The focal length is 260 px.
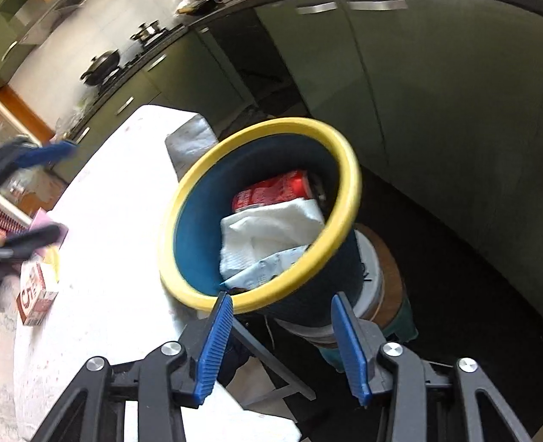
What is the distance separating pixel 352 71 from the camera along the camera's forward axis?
564 mm

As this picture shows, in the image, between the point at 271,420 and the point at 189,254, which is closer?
the point at 271,420

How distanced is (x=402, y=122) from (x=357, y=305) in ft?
1.488

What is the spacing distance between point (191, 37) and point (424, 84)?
1462 mm

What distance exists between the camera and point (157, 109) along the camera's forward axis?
0.488m

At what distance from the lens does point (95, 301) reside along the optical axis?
22.1cm

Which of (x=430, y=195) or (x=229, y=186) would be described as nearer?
(x=229, y=186)

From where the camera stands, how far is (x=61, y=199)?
1.591 feet

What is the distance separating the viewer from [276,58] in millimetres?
838

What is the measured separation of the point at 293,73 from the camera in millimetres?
834

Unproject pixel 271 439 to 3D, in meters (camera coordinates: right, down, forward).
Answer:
(-0.002, 0.189, 0.169)

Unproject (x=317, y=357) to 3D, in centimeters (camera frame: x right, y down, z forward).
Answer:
(14.1, 42.1, 72.1)

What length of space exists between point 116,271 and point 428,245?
0.842m

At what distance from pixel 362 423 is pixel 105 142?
974 millimetres

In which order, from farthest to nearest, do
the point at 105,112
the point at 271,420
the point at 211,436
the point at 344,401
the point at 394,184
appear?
the point at 105,112 > the point at 394,184 > the point at 344,401 > the point at 271,420 > the point at 211,436

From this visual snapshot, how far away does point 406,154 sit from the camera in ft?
2.103

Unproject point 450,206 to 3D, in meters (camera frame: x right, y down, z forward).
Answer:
(0.497, -0.048, 0.603)

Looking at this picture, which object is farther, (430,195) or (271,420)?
(430,195)

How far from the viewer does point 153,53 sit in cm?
122.9

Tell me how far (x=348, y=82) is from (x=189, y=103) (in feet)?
4.097

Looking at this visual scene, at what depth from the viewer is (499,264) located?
515 mm

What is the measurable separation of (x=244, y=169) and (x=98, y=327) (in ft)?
0.881

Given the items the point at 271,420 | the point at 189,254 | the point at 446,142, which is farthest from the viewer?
the point at 446,142
